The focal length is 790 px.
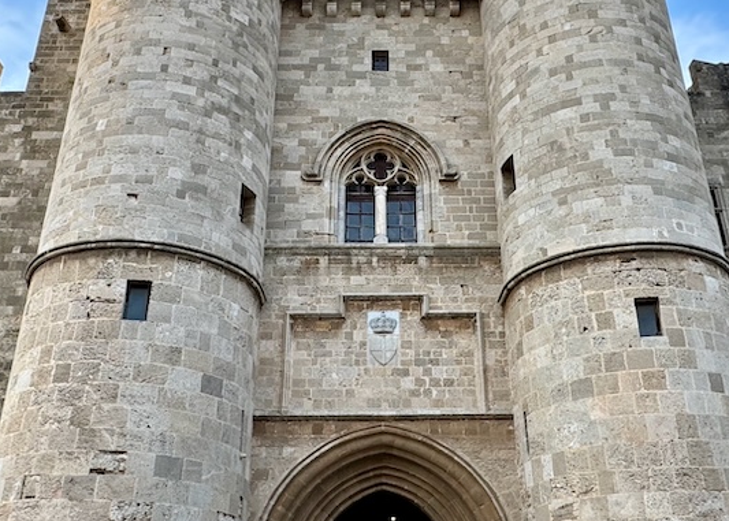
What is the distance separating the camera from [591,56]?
37.4 ft

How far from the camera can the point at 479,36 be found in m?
14.2

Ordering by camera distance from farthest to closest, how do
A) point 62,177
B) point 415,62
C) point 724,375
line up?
1. point 415,62
2. point 62,177
3. point 724,375

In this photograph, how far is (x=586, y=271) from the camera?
9.71 m

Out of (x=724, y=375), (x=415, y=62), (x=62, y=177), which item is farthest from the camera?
(x=415, y=62)

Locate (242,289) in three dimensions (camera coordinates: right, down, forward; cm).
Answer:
(-160, 38, 1043)

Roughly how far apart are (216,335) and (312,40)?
655 centimetres

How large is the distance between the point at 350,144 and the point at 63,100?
566cm

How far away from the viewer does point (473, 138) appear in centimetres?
1294

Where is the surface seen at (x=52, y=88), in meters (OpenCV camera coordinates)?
(-5.79, -3.20, 14.79)

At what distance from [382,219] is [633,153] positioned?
3.92 meters

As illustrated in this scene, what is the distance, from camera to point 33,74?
15.0 metres

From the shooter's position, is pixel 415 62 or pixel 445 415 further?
pixel 415 62

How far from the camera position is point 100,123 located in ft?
36.3

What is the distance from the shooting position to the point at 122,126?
10.9m

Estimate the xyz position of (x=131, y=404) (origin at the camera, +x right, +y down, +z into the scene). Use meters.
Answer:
(-2.60, 1.61, 8.91)

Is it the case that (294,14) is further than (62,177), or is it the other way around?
(294,14)

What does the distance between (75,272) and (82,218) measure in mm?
820

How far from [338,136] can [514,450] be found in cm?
571

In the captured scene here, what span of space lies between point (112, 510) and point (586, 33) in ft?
29.6

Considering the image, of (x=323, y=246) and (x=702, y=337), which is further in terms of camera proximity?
(x=323, y=246)

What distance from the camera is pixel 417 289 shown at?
37.6 feet

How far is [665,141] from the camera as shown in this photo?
10.6m
